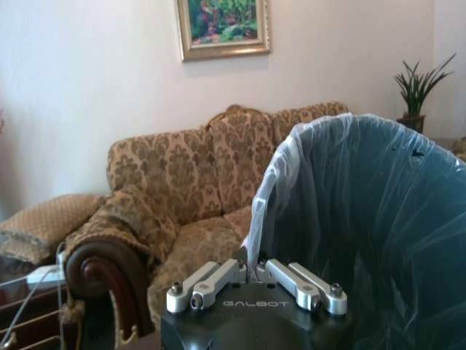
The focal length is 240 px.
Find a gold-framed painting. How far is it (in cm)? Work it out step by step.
Pixel: (217, 28)
Edges: (179, 30), (268, 23)
Span in pixels = √((268 - 179)² + (30 - 23)²) = 89 px
Physical span ≈ 78.0 cm
Depth = focal length · physical span / span in pixels = 240 · 78.0 / 89 = 210.3 cm
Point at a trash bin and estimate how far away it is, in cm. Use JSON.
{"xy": [360, 200], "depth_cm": 27.5}
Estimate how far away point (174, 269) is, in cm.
117.4
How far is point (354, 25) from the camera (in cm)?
237.8
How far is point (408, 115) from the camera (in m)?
2.466
